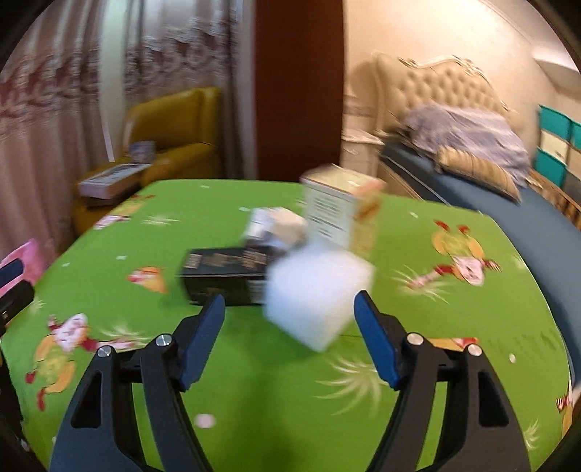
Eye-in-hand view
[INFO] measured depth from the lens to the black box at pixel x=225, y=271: 6.8 in
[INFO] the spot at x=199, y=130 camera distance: 49.8 in
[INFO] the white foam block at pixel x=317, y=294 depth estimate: 5.6 in
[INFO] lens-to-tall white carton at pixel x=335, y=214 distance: 6.7 in
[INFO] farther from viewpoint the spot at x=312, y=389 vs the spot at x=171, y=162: the spot at x=171, y=162
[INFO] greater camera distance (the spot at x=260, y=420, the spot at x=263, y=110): the spot at x=263, y=110
